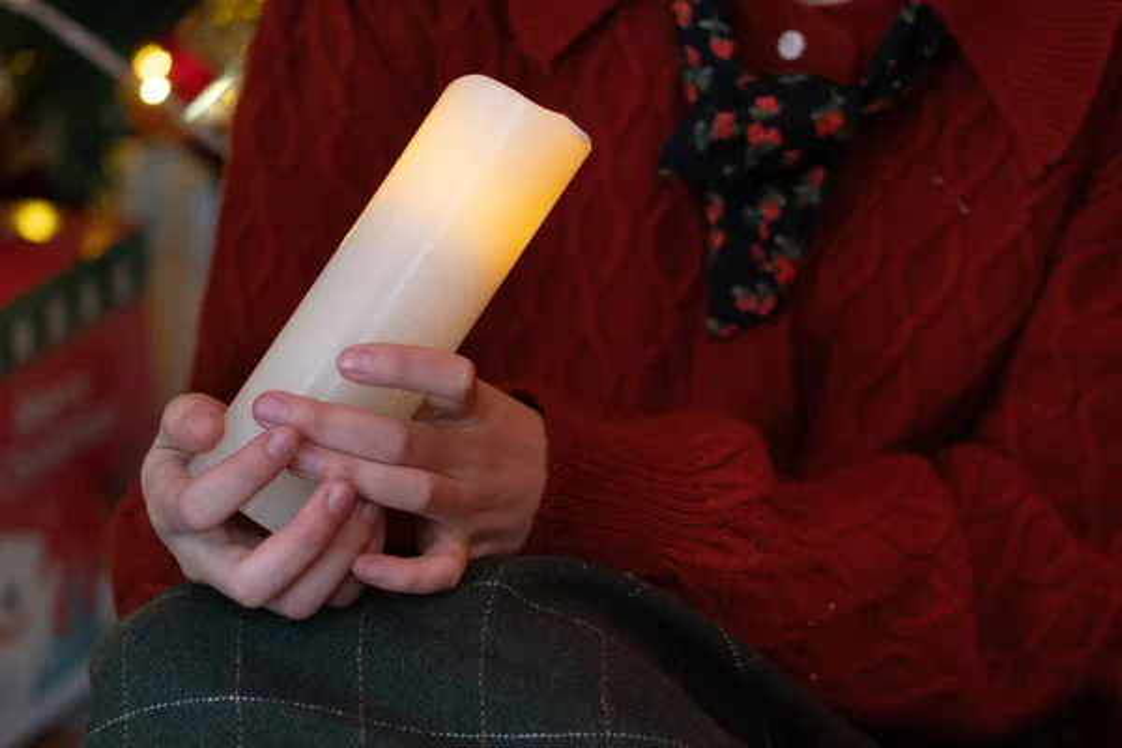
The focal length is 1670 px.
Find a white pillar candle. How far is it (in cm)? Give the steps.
Position in the image: (416, 258)
Edges: (244, 509), (539, 109)
Size in pixels = sqrt((539 - 244)^2 + (509 - 109)^2) = 497 px
Physical size: about 16.5 cm
Distance from the camera = focal length * physical size / size in pixels = 1670 * 16.5 / 497 = 55.4 cm
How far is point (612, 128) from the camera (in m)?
0.71
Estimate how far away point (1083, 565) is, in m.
0.68
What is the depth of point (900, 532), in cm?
65.7
